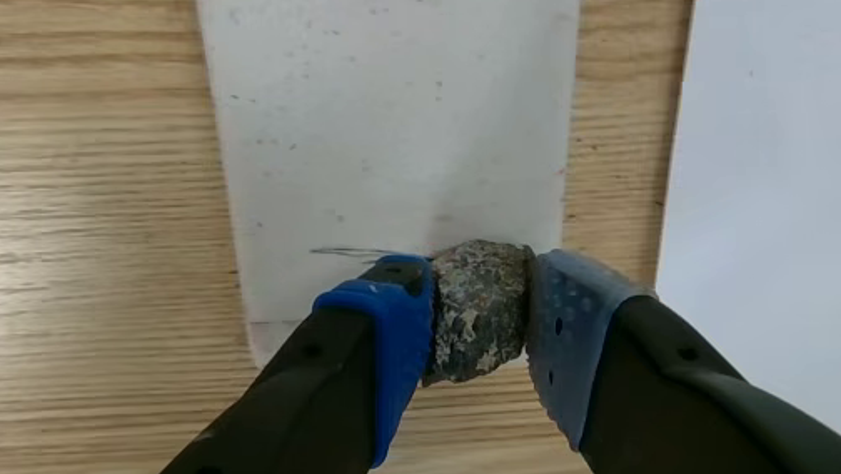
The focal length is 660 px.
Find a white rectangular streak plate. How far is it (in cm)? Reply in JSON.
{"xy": [387, 9], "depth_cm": 10.0}
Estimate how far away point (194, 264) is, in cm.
13.2
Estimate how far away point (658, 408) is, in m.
0.102
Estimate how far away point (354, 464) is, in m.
0.115
